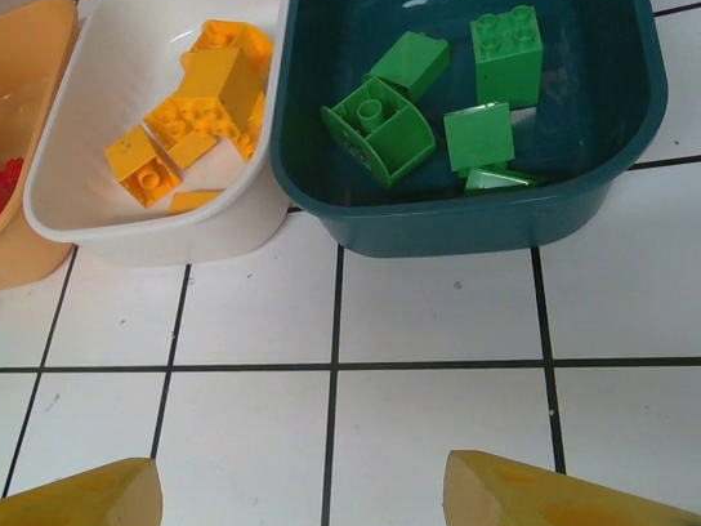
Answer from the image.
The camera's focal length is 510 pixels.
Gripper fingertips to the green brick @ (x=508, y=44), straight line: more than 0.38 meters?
No.
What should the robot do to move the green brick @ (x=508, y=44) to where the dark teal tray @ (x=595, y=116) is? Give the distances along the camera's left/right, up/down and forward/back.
Right 0.04 meters, down 0.04 meters, forward 0.00 meters.
